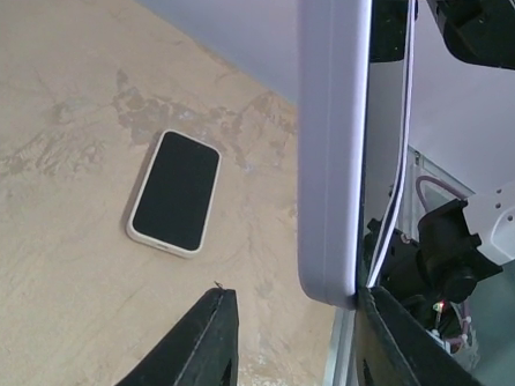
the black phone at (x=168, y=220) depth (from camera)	448 mm
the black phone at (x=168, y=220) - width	73 mm
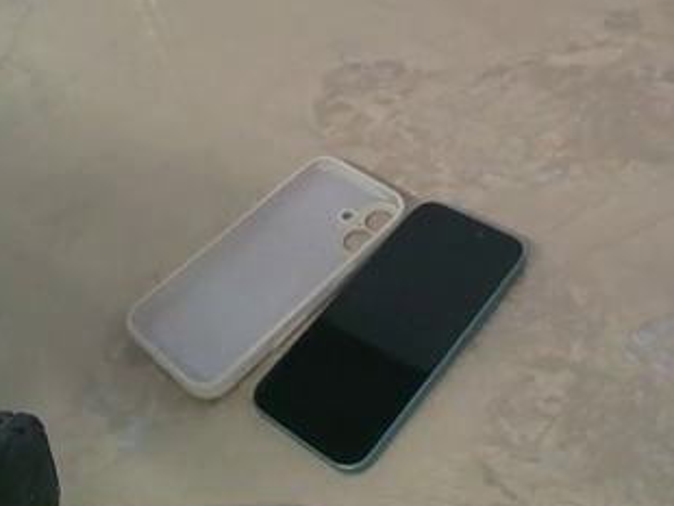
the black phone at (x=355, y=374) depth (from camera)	406 mm
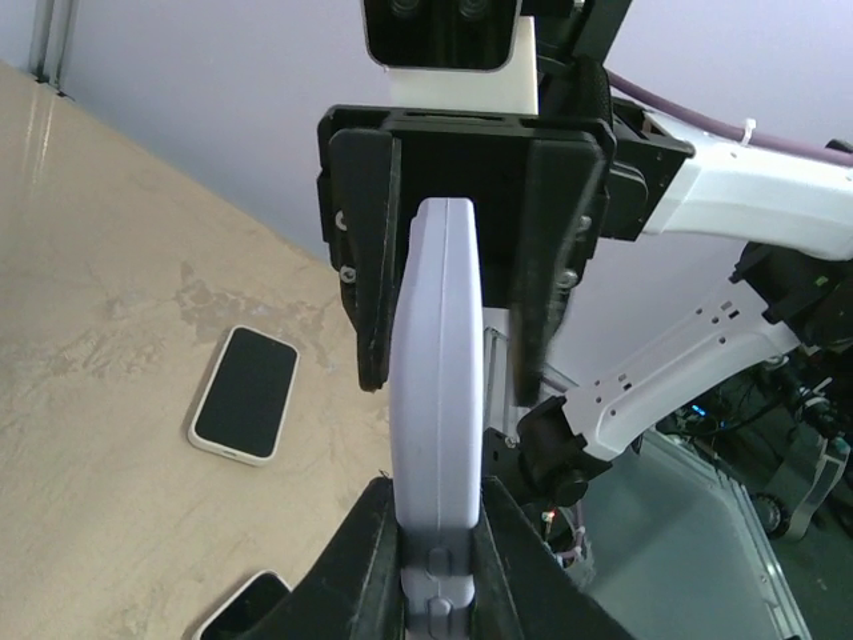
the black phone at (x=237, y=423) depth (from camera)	461 mm
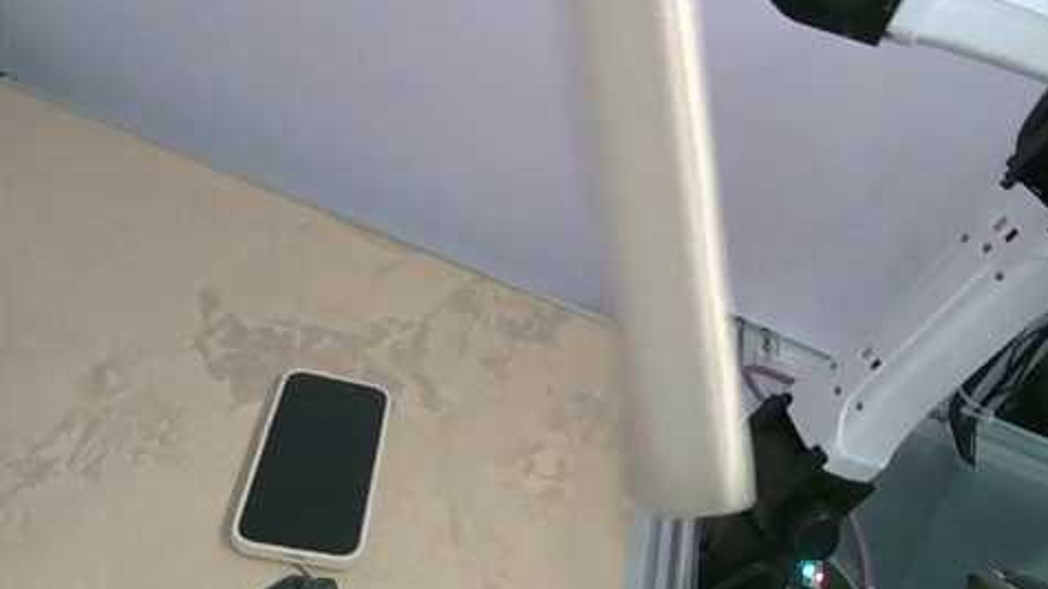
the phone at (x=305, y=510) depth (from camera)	521 mm
